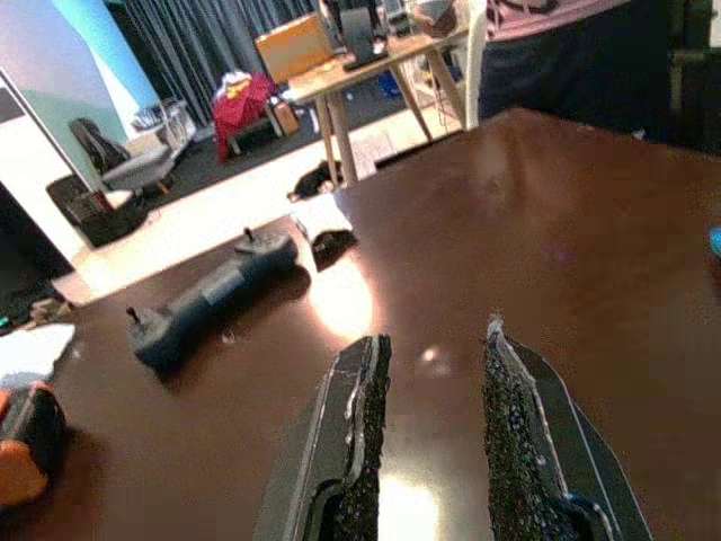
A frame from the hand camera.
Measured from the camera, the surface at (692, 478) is 21.4cm away.
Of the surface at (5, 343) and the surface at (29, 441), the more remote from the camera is the surface at (5, 343).
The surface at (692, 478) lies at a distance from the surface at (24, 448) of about 43.8cm.
